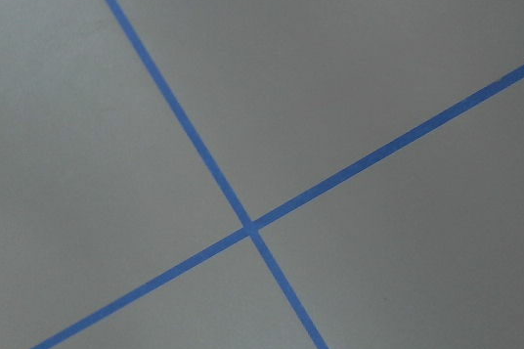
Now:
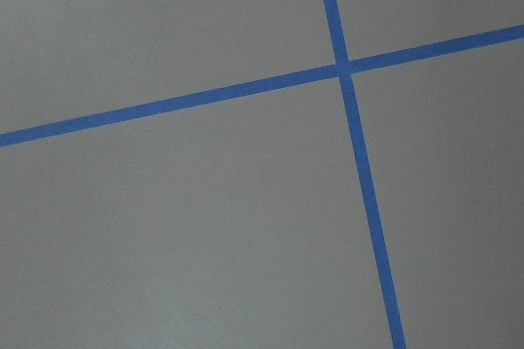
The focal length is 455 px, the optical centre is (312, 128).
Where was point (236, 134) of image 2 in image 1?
[192, 299]
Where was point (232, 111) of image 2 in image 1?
[183, 284]
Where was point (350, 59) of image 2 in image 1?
[252, 220]
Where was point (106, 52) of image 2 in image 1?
[83, 268]
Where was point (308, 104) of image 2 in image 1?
[235, 261]
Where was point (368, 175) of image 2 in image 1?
[297, 301]
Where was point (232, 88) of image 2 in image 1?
[177, 267]
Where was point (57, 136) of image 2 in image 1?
[72, 337]
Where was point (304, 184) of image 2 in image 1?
[254, 321]
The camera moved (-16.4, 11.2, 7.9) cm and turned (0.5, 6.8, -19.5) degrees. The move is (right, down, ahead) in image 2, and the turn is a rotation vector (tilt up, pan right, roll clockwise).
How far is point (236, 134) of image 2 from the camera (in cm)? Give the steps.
In image 1: (192, 299)
Lens distortion: small
Corrected for the turn = (192, 299) rotated by (-0.5, -6.8, 19.5) degrees = (78, 250)
Shift in x = 78 − 236 = -158 px
Pixels from centre = 78 − 312 = -234 px
Depth = (focal length × move right − pixels from centre × move ahead) / shift = (455 × (-16.4) − (-234) × 7.9) / (-158) = (-7462 − (-1848.6)) / (-158) = -5613.4 / (-158) = 35.5 cm
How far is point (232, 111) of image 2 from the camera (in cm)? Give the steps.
In image 1: (183, 284)
Lens distortion: small
Corrected for the turn = (183, 284) rotated by (-0.5, -6.8, 19.5) degrees = (74, 232)
Shift in x = 74 − 232 = -158 px
Pixels from centre = 74 − 312 = -238 px
Depth = (focal length × move right − pixels from centre × move ahead) / shift = (455 × (-16.4) − (-238) × 7.9) / (-158) = (-7462 − (-1880.2)) / (-158) = -5581.8 / (-158) = 35.3 cm
